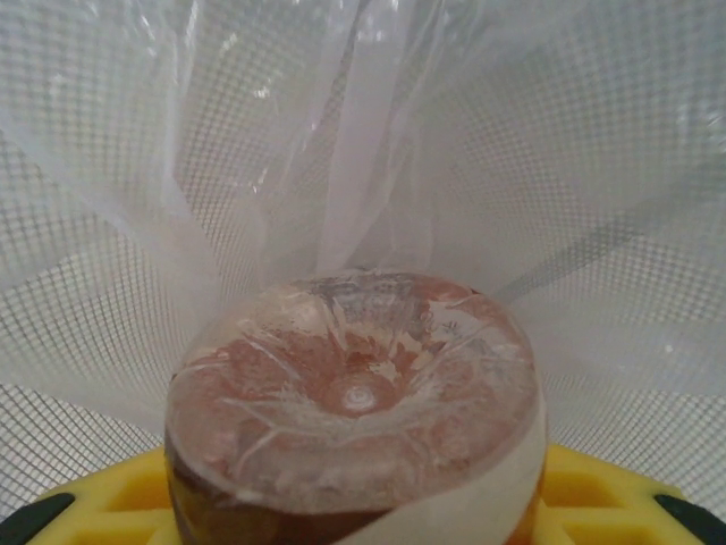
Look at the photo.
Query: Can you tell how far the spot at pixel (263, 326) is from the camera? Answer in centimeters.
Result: About 7.6 cm.
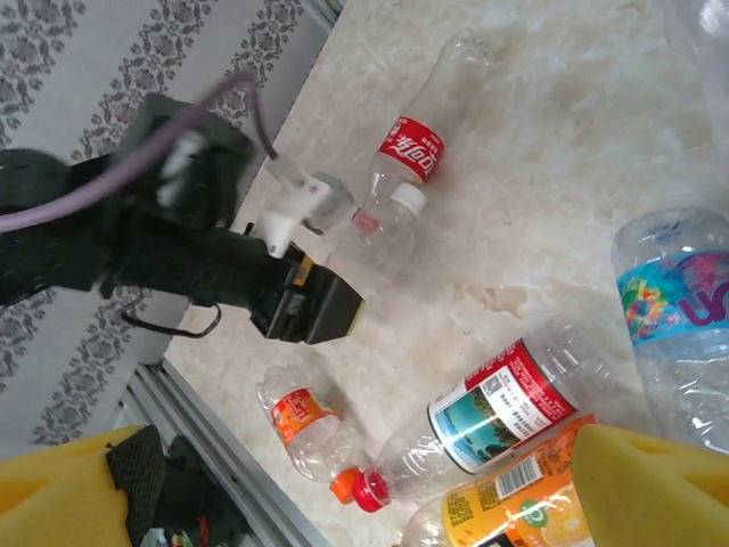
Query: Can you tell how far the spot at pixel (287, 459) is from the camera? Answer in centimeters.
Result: About 49.0 cm.
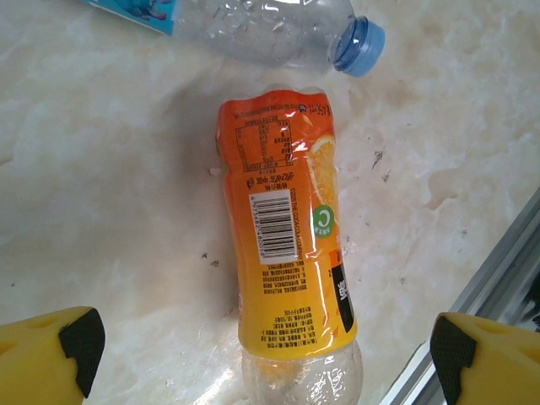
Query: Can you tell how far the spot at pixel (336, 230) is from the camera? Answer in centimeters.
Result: About 16.2 cm.
